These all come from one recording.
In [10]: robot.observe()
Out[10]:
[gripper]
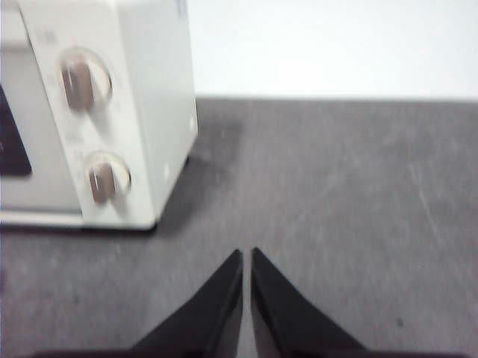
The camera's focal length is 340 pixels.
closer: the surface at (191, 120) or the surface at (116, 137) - the surface at (116, 137)
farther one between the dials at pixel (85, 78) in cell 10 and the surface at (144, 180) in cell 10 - the surface at (144, 180) in cell 10
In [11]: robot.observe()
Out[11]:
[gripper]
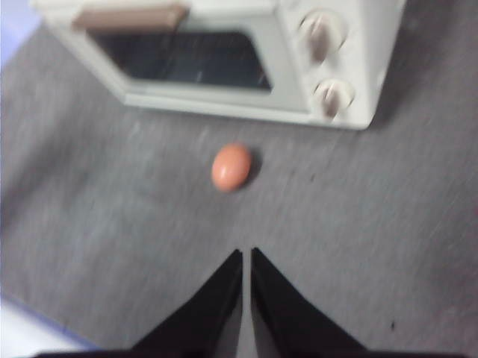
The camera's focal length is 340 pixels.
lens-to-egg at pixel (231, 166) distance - 377 mm
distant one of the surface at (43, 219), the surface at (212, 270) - the surface at (43, 219)
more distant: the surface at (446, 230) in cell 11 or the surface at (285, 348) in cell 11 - the surface at (446, 230) in cell 11
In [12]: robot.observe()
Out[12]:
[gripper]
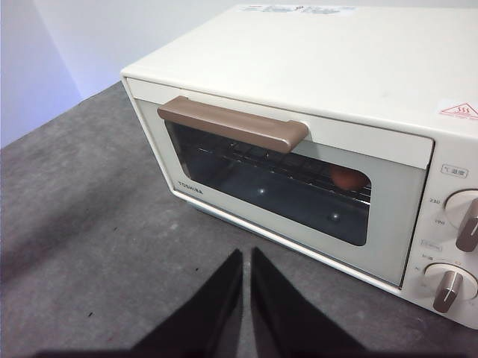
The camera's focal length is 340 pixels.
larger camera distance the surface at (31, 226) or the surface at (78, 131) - the surface at (78, 131)
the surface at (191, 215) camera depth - 456 mm
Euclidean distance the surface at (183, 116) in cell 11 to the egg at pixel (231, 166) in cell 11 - 159 mm
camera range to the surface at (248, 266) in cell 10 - 292 mm
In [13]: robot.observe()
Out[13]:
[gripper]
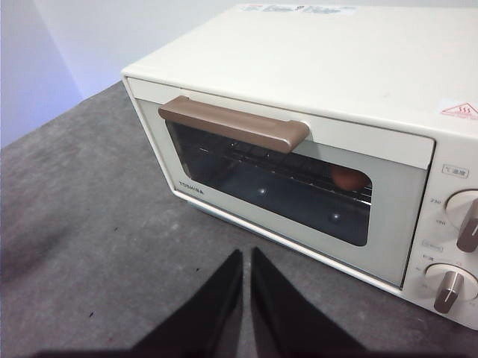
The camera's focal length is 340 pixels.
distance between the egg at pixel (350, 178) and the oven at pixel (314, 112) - 67 mm
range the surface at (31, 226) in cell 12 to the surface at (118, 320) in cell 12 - 235 mm
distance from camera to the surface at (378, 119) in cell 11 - 383 mm
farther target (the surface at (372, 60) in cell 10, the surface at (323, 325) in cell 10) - the surface at (372, 60) in cell 10
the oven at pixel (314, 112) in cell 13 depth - 228 mm
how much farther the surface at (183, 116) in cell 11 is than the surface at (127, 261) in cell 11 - 93 mm
